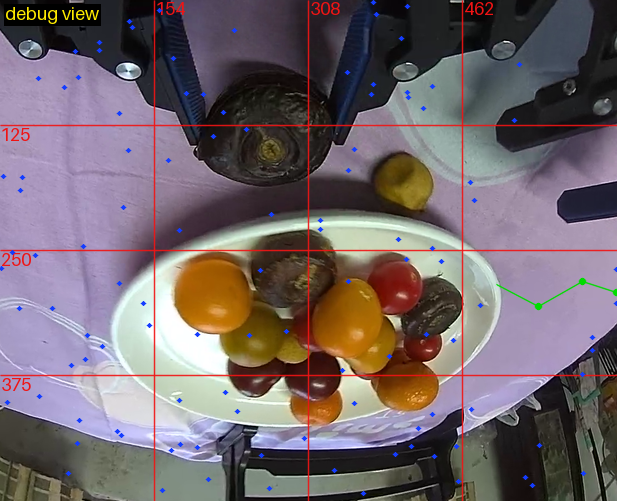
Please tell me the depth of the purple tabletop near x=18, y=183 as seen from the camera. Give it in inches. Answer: 5.1 inches.
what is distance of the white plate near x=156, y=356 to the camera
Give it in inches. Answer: 8.8 inches, roughly.
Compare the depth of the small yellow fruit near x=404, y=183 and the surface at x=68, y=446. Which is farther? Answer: My answer is the surface at x=68, y=446.
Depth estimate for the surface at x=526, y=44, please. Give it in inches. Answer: Close to 4.6 inches.
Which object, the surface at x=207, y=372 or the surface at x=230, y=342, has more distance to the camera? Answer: It's the surface at x=207, y=372.
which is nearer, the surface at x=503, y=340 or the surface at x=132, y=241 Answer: The nearer one is the surface at x=132, y=241.
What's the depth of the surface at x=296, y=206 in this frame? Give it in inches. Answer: About 6.6 inches from the camera.
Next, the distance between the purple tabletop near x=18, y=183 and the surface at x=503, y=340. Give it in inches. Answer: Just about 16.4 inches.
